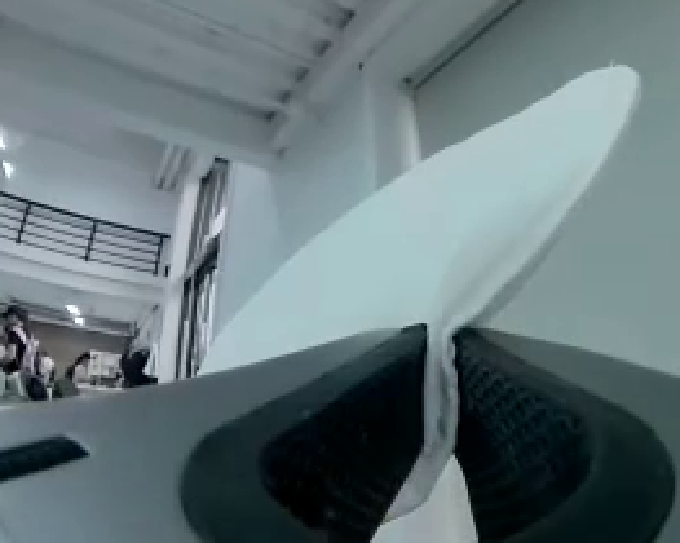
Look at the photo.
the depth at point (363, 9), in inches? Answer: 59
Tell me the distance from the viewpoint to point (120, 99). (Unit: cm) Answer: 201
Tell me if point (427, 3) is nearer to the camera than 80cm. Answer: No
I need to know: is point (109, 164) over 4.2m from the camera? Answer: Yes
